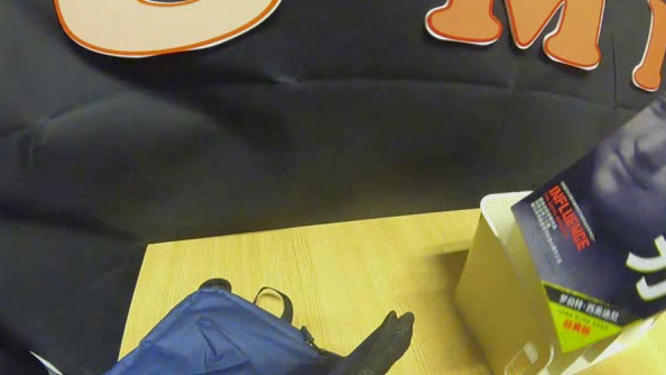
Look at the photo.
Operator: From where this photo was taken, how far away is the surface at (67, 302)?
Robot: around 51.8 cm
Operator: Work out how far the white bookshelf at (507, 312) is from the camera's viewpoint.
Robot: around 39.4 cm
Operator: Depth estimate for the surface at (153, 302), please.
Robot: around 51.6 cm
Operator: camera distance: the surface at (567, 357) less than the surface at (126, 138)? (Y/N)
Robot: Y
